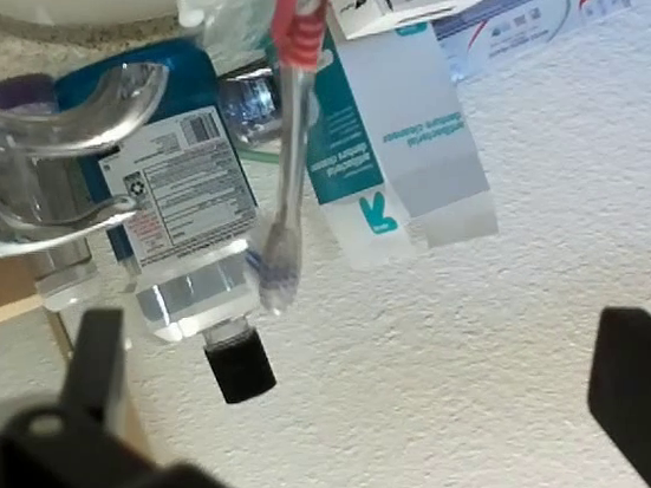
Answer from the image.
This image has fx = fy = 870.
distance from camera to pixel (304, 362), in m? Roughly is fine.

approximately 0.95 m

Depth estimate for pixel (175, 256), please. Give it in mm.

approximately 604 mm

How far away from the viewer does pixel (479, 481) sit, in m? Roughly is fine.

approximately 0.96 m

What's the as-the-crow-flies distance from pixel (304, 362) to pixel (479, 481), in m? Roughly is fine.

approximately 0.22 m

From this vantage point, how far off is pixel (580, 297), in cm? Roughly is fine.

approximately 95 cm

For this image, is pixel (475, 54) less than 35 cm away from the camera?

no

